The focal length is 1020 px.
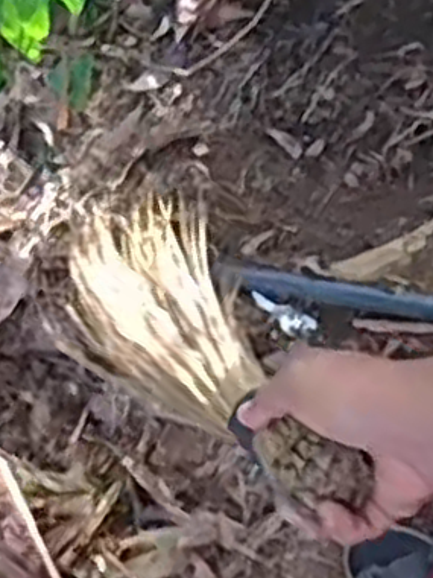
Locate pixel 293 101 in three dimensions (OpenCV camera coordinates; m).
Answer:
(0.094, -0.224, 1.212)

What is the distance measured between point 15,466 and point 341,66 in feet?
1.975

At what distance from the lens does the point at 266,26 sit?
124.9cm

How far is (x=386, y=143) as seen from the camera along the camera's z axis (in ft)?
3.924

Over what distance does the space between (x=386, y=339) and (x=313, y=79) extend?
0.317m

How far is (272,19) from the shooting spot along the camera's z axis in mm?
1255

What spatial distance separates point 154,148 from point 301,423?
2.360 feet

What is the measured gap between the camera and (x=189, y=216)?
3.728 ft

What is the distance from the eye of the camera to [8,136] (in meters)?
1.242

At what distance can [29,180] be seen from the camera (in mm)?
1223

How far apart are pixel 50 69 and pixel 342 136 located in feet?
1.210

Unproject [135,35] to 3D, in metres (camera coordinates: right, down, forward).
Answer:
(-0.099, -0.312, 1.230)

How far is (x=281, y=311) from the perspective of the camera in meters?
1.171

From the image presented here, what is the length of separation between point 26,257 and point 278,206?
0.297 metres

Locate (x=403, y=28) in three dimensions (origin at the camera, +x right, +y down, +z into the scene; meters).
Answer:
(0.232, -0.320, 1.242)

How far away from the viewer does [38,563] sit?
41.81 inches

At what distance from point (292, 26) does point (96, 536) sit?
642mm

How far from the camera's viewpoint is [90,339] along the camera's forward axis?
1.015m
